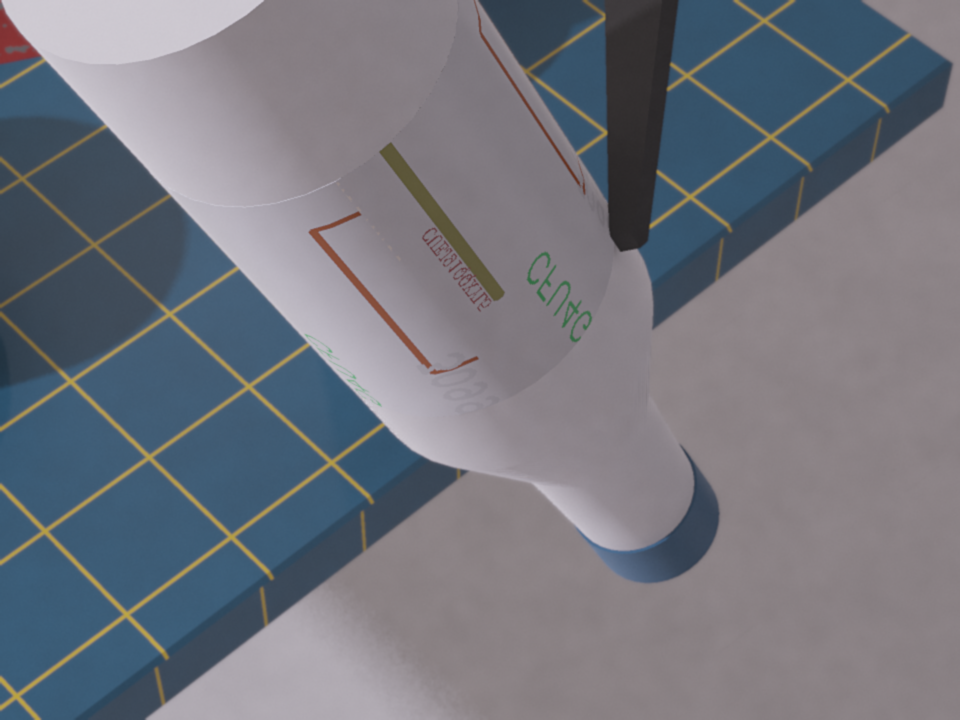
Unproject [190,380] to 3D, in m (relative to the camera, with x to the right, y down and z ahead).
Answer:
(-0.104, 0.007, 0.848)

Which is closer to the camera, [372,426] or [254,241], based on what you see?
[254,241]

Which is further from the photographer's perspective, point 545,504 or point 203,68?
point 545,504

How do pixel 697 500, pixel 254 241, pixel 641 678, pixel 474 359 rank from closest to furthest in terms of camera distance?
1. pixel 254 241
2. pixel 474 359
3. pixel 697 500
4. pixel 641 678

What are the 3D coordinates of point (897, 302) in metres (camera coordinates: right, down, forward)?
(0.318, -0.044, 1.799)

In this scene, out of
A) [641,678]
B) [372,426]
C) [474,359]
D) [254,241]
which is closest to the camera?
[254,241]

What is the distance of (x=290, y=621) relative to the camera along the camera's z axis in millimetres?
1627

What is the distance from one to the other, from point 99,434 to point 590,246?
0.442 m

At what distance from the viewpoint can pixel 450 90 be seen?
0.372m

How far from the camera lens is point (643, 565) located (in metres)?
0.522

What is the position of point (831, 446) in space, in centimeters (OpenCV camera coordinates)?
(25.6, 6.3, 171.7)

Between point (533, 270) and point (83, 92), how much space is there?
0.295 ft

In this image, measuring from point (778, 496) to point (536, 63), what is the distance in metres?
0.800

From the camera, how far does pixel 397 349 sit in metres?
0.409

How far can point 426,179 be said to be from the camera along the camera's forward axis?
0.376 m

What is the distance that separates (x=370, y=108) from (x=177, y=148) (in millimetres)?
30

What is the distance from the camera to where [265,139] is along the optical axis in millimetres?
355

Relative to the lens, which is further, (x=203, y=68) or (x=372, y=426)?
(x=372, y=426)

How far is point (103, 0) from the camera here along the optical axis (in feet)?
1.136

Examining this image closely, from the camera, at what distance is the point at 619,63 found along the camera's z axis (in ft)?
1.472

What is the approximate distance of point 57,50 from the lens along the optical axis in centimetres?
34.5

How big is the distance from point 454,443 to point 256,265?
0.066 meters
